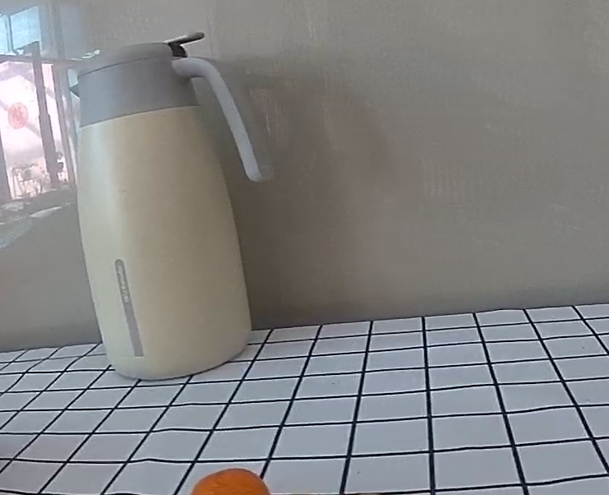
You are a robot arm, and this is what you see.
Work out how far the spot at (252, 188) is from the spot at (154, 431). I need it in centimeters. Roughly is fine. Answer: 27 centimeters
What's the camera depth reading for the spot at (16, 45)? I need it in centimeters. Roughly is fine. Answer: 61 centimeters
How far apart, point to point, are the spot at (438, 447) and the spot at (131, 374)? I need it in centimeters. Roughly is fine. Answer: 27 centimeters
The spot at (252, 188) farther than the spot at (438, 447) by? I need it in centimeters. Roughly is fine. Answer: 26 centimeters
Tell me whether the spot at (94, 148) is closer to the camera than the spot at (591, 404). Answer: no
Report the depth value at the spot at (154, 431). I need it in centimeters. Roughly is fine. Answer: 40 centimeters
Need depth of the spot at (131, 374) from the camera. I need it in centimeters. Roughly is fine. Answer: 49 centimeters
